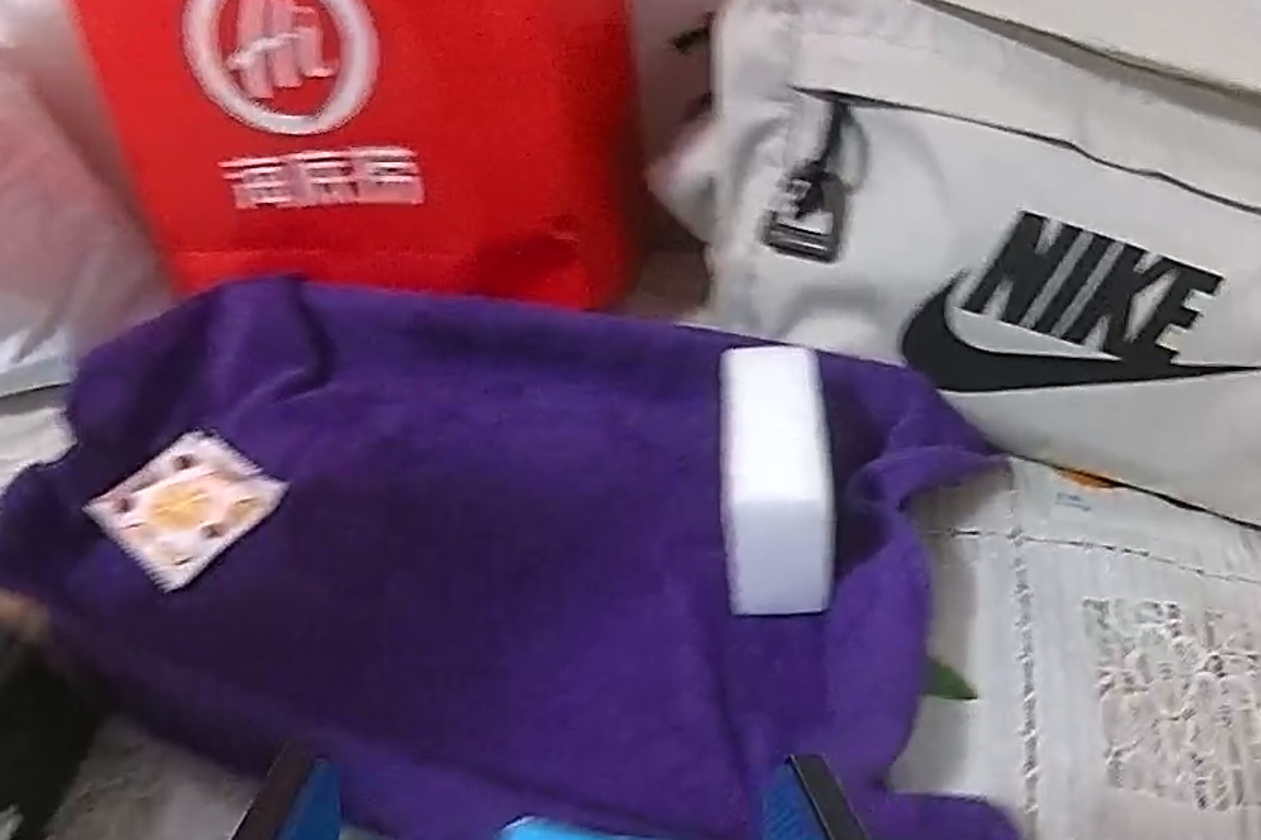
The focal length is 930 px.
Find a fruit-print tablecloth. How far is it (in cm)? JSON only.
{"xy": [1210, 717], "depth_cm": 24.9}
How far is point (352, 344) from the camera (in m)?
0.411
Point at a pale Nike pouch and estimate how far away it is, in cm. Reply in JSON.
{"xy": [1090, 236], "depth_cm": 27.2}
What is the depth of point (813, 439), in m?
0.275
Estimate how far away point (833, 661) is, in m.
0.267
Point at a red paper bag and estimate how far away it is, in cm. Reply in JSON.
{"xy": [353, 41], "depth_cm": 31.8}
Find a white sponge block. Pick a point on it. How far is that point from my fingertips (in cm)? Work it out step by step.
Where the fingertips would meet: at (559, 790), depth ≈ 12.9 cm
White sponge block: at (777, 507), depth ≈ 26.2 cm
Forward = object depth − fingertip depth = 26.2 − 12.9 = 13.3 cm
Right of the fingertips ≈ 6.4 cm
Down from the fingertips ≈ -4.5 cm
Distance = √(forward² + right² + down²) = √(13.3² + 6.4² + (-4.5)²) = 15.4 cm
